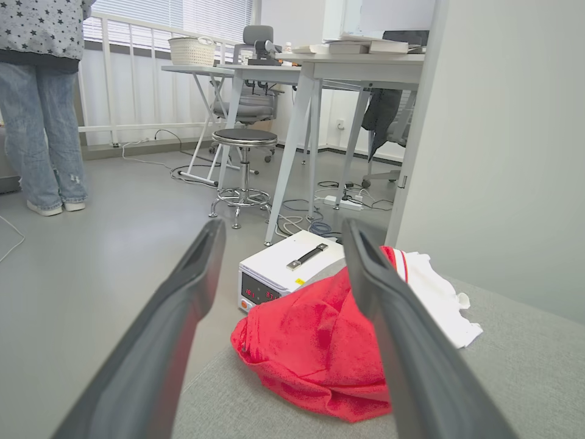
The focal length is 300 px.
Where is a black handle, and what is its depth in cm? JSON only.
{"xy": [445, 409], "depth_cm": 4.9}
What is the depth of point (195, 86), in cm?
305.1
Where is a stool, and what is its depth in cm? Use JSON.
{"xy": [239, 197], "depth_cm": 156.0}
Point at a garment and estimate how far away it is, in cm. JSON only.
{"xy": [34, 89], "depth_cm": 121.8}
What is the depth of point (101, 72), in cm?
239.4
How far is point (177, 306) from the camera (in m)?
0.071
